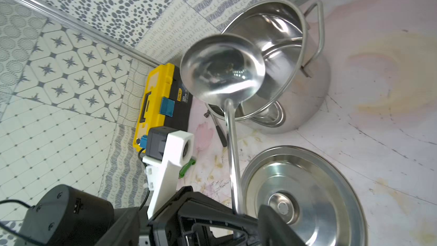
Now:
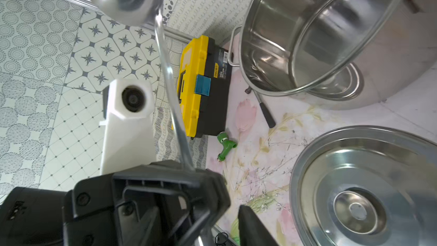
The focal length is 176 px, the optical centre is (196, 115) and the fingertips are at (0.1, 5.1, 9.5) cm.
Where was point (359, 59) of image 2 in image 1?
[281, 99]
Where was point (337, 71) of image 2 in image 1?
[269, 106]
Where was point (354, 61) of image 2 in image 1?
[278, 100]
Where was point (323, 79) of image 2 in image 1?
[261, 111]
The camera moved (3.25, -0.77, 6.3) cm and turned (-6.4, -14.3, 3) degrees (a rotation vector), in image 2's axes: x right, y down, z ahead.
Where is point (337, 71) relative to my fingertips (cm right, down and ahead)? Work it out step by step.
In image 1: (269, 106)
Lens distortion: small
Corrected for the turn = (269, 106) rotated by (6.4, 14.3, -3) degrees = (328, 77)
Shift in x = 328 - 337 = -9 px, too small to triangulate
Depth ~ 20.6 cm
Right of the camera ~ 16.5 cm
Down from the camera ~ -4.8 cm
From the fingertips = (right, down, depth) - fingertips = (16.5, -4.8, 20.6) - (0.1, 5.1, 9.5) = (16.4, -9.9, 11.1) cm
Would closing now pinch that exact spot? no
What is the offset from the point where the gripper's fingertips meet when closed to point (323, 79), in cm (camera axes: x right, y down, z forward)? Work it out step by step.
In image 1: (261, 111)
Lens distortion: small
Corrected for the turn = (261, 111) rotated by (6.4, 14.3, -3) degrees = (317, 84)
Shift in x = 317 - 323 = -6 px, too small to triangulate
Depth ~ 21.9 cm
Right of the camera ~ 15.8 cm
Down from the camera ~ -4.1 cm
From the fingertips = (right, down, depth) - fingertips = (15.8, -4.1, 21.9) - (0.1, 5.1, 9.5) = (15.7, -9.2, 12.4) cm
Would closing now pinch that exact spot? no
